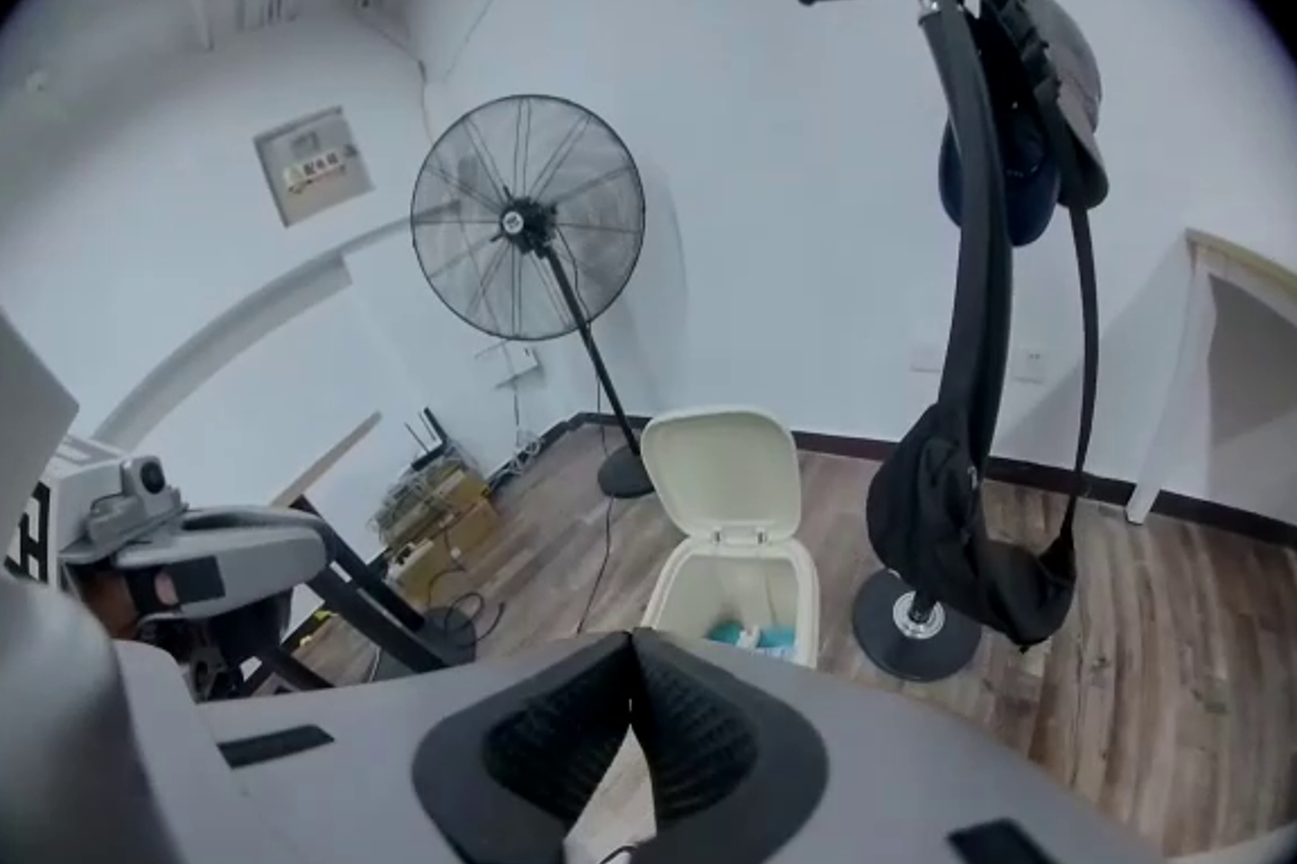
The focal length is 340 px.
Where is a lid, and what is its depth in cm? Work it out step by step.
Pixel: (720, 463)
Endpoints: (648, 473), (797, 473)
Size in the image = 797 - 648 = 149 px
Actual size: about 19.4 cm
Depth = focal length * actual size / size in the image = 340 * 19.4 / 149 = 44.3 cm
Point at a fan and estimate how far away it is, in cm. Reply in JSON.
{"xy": [528, 206], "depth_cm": 94.4}
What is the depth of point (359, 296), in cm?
137.3
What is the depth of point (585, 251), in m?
1.024
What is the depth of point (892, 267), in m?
0.693
